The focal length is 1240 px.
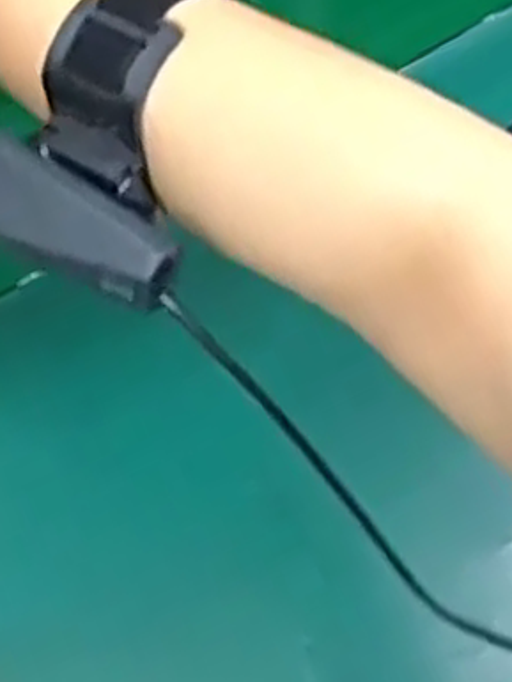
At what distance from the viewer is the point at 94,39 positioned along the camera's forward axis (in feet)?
1.166

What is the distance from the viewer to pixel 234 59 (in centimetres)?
33.8

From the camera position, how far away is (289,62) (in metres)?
0.336

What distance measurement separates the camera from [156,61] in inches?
13.82

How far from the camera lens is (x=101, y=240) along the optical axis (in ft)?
1.198

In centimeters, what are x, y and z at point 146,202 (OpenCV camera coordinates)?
(-3.4, -4.2, 37.6)

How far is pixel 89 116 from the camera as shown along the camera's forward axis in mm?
364

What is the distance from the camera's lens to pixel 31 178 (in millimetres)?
368

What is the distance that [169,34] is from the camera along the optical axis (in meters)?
0.355

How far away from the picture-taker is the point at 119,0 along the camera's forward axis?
361mm
